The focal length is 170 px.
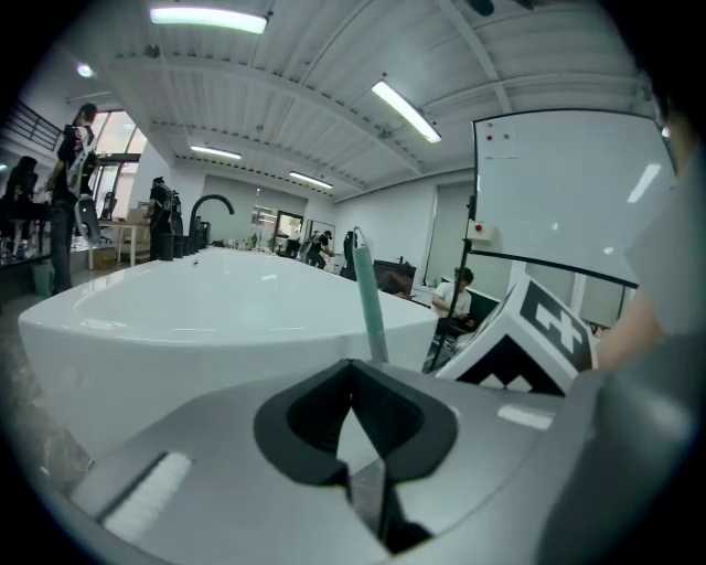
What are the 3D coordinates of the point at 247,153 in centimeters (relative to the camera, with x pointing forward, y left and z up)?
(315.4, 257.7, 321.9)

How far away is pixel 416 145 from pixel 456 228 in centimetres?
168.4

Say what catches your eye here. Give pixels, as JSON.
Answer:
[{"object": "handle", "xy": [370, 310]}]

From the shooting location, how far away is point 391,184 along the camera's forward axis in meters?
3.629

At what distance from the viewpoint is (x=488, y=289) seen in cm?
229.6

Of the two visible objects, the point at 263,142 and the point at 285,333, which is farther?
the point at 263,142

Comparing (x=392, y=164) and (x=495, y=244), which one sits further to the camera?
(x=392, y=164)

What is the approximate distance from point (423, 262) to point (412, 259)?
0.879 feet

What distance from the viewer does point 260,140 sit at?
266.2cm

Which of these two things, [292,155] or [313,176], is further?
[313,176]

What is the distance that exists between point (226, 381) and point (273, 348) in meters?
0.056

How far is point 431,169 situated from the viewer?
2750mm

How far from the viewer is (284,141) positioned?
2.725 meters

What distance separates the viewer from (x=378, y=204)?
4.153 metres

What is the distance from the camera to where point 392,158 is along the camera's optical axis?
114.01 inches

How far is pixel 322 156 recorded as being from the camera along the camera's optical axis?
3209 millimetres

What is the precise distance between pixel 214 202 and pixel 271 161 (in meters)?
2.067

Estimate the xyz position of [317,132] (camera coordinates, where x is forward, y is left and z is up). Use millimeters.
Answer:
(2426, 622, 2753)
